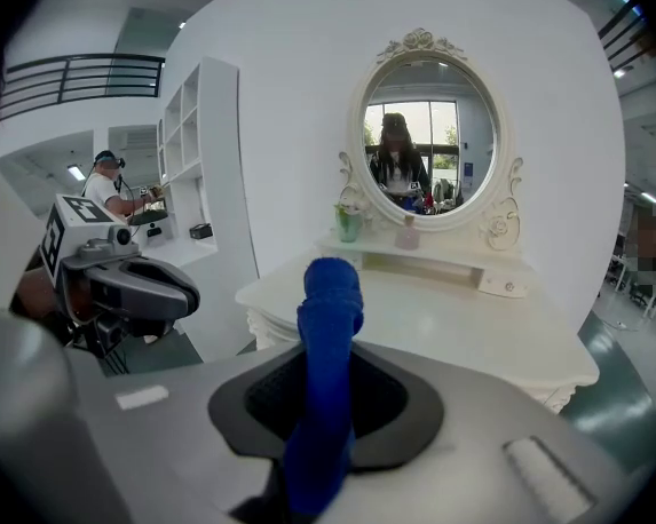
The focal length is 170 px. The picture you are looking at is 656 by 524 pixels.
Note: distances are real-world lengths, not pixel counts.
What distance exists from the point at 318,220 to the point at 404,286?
0.478 metres

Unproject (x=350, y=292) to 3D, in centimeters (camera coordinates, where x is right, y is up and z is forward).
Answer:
(1.4, -1.8, 10.3)

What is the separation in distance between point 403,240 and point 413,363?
499 mm

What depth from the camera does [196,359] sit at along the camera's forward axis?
101.6 cm

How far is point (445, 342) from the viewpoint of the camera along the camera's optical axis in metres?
0.294

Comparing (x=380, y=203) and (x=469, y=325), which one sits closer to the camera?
(x=469, y=325)

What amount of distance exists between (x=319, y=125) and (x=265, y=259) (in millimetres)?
823

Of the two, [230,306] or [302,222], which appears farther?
[230,306]

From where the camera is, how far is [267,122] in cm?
71.6

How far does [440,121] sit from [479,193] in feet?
0.882

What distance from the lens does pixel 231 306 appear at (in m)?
1.014

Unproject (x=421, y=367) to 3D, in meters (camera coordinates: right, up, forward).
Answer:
(0.042, -0.048, 0.065)

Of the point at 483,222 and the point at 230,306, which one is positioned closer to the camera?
the point at 483,222

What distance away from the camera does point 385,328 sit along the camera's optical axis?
0.352 m

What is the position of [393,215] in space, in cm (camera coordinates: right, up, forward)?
(22.6, 16.0, 56.5)

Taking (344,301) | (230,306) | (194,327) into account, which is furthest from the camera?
(230,306)

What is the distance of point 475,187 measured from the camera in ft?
1.419

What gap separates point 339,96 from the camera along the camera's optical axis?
1.691ft

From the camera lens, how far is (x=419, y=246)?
53.5 cm

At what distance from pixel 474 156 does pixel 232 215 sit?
1.167m

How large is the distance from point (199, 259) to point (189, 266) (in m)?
0.066

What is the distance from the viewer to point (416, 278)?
525 millimetres

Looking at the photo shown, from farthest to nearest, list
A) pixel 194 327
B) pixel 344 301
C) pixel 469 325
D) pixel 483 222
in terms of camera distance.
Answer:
pixel 194 327
pixel 483 222
pixel 469 325
pixel 344 301
